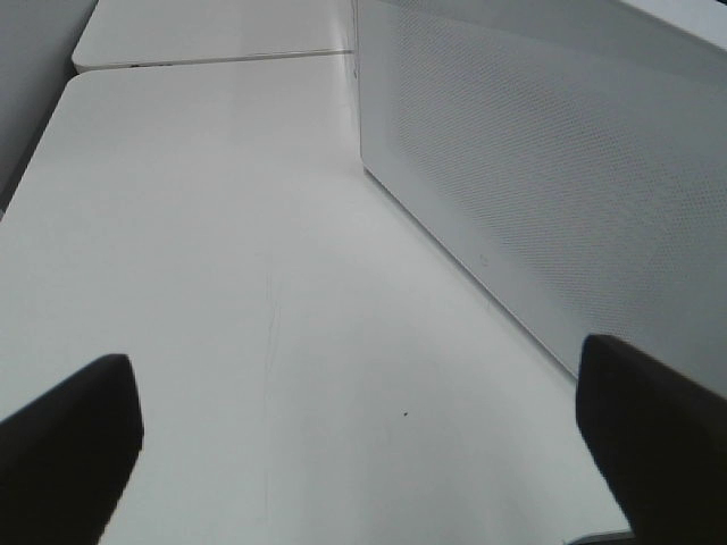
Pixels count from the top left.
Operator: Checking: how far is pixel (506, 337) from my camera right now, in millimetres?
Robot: 416
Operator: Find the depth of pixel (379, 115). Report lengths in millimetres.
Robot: 462
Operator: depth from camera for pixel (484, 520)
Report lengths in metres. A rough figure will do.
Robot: 0.33
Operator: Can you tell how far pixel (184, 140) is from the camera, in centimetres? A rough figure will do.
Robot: 59
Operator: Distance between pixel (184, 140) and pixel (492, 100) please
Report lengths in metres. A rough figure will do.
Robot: 0.37
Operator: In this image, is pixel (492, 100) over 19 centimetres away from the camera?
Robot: Yes
